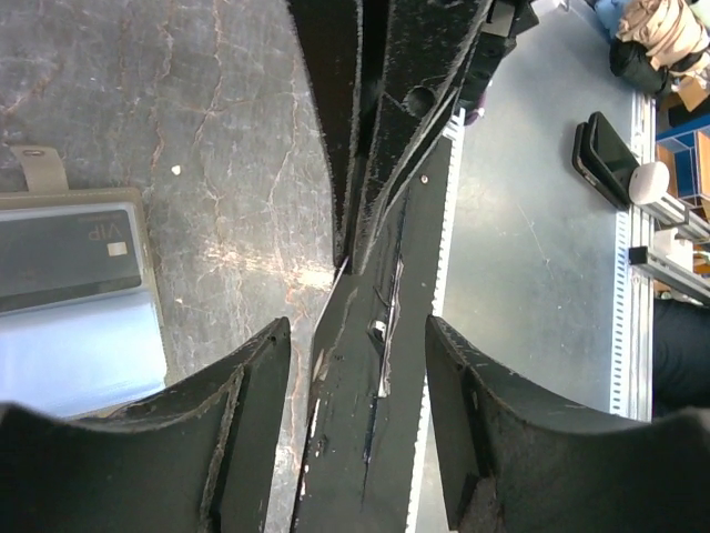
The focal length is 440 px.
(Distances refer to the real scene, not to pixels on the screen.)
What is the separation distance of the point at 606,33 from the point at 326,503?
0.82 metres

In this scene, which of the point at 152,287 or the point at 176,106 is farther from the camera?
the point at 176,106

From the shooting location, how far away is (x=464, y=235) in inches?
19.16

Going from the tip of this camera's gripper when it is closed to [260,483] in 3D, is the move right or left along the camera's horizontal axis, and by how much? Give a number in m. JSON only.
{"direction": "left", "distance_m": 0.021}

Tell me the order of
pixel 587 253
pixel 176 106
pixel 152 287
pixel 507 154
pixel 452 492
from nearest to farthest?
pixel 452 492, pixel 152 287, pixel 176 106, pixel 507 154, pixel 587 253

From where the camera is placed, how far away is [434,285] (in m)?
0.45

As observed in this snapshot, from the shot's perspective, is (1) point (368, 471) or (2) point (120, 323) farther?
(1) point (368, 471)

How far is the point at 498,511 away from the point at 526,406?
0.02 m

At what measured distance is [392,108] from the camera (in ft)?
0.40

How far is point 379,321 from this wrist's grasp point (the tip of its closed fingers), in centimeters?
26.6

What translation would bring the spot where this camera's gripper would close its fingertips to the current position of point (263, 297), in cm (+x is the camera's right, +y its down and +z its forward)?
(-7.8, 0.4, 20.6)

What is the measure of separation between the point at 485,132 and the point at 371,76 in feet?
1.47

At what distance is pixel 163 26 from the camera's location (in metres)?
0.33

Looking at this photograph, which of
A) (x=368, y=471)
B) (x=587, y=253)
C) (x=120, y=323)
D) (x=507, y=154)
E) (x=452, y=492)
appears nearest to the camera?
(x=452, y=492)

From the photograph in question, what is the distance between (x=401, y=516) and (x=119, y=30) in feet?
1.53

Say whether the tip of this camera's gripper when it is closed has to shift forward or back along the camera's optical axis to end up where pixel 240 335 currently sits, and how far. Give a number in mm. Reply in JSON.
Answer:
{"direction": "forward", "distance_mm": 192}

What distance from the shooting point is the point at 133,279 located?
297mm

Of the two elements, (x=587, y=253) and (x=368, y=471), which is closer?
(x=368, y=471)

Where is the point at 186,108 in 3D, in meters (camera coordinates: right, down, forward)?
(-0.136, -0.124, 0.336)

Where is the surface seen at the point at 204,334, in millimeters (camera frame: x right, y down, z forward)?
(-118, 50, 327)

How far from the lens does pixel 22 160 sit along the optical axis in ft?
0.90

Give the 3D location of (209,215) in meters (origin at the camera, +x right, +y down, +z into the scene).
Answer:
(-0.119, -0.040, 0.337)

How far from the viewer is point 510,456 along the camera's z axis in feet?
0.20

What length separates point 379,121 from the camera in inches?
4.96

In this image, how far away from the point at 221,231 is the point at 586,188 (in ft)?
1.77

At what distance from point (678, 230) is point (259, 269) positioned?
2.421ft

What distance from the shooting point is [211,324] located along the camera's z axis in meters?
0.33
